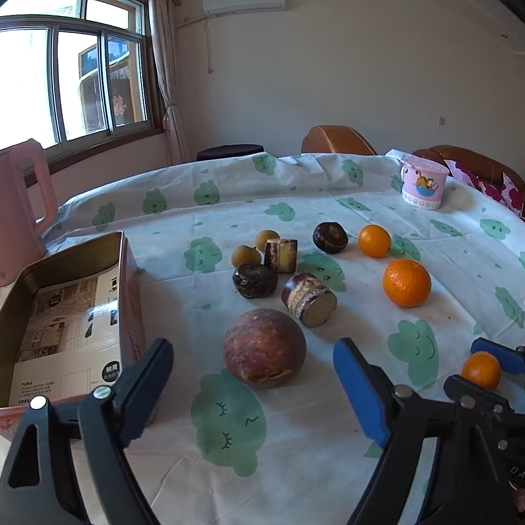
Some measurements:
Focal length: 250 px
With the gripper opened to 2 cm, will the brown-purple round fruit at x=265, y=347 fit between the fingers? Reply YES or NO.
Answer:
NO.
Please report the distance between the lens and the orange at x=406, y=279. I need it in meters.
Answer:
0.174 m.
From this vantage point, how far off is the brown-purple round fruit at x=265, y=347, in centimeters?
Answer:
12.3 cm.
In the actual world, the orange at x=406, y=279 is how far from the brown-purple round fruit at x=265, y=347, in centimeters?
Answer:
13.5 cm.
